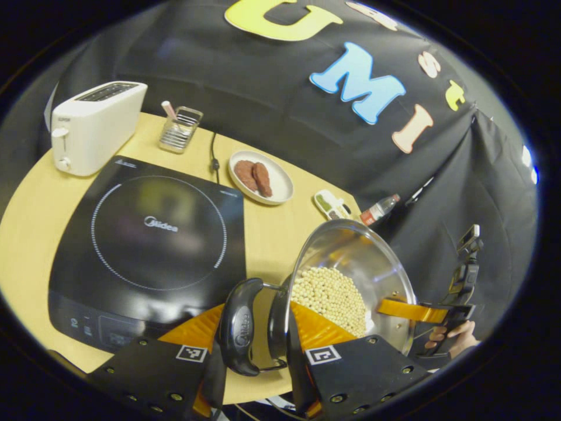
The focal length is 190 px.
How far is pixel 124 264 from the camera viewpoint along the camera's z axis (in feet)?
0.526

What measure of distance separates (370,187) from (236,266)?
40.09 inches

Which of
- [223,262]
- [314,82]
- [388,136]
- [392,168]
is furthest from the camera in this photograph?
[392,168]

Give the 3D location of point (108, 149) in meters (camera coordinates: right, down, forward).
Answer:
(-0.348, -0.150, 0.240)

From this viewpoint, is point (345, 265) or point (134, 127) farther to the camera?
point (134, 127)

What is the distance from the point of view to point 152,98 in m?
0.408

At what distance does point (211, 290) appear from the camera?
0.714 ft

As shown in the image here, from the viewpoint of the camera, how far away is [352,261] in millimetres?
274

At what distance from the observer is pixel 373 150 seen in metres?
0.816

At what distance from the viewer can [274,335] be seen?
0.336 feet

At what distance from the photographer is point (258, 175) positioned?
508mm

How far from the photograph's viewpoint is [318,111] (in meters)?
0.616

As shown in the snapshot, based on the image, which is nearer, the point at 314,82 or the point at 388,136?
the point at 314,82

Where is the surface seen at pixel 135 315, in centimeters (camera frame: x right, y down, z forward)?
(-15.8, 13.5, 12.8)

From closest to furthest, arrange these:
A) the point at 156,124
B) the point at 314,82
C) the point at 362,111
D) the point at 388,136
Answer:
1. the point at 156,124
2. the point at 314,82
3. the point at 362,111
4. the point at 388,136

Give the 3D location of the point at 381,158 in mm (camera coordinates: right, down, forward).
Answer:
(547, -316, 862)

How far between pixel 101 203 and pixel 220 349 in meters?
0.275

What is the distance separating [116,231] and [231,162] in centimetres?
36.5

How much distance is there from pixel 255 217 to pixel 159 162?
0.286 meters

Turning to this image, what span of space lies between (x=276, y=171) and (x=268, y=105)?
27.9 cm

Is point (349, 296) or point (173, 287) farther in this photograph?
point (349, 296)

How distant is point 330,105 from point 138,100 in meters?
0.639

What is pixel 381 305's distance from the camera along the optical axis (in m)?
0.247
